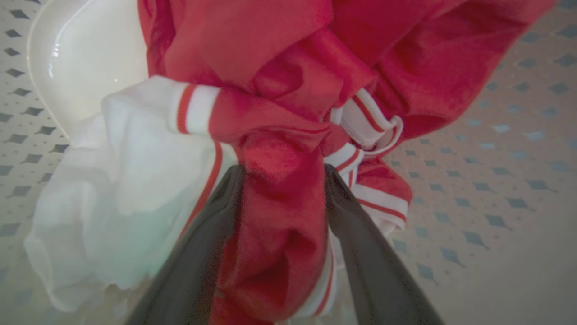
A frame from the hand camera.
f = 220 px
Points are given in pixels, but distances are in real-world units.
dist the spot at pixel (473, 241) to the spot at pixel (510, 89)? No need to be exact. 159 mm
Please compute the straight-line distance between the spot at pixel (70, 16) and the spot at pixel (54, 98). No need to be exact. 53 mm
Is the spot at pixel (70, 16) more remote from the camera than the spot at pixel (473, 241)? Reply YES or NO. NO
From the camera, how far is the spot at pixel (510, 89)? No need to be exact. 203 mm
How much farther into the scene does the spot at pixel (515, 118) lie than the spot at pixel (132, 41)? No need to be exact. 68 mm
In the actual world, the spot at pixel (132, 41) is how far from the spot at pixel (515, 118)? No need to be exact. 344 mm
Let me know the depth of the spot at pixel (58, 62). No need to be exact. 134 mm
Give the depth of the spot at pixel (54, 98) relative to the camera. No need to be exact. 131 mm
